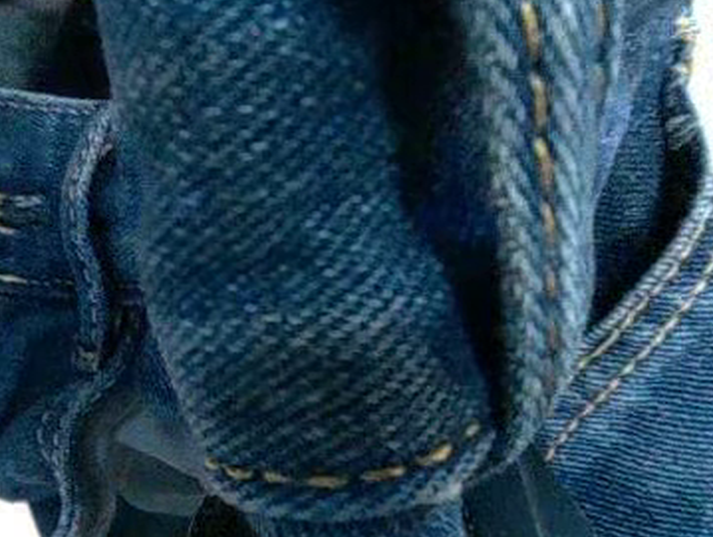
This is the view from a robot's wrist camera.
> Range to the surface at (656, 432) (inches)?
Estimated at 4.2 in.
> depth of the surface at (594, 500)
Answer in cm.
Roughly 10.6 cm from the viewpoint.
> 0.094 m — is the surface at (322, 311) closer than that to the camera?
yes
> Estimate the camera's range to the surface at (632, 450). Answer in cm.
10.6 cm, roughly.
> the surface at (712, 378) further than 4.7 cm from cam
yes
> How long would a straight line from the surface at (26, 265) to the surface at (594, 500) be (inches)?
Looks like 3.6 in.
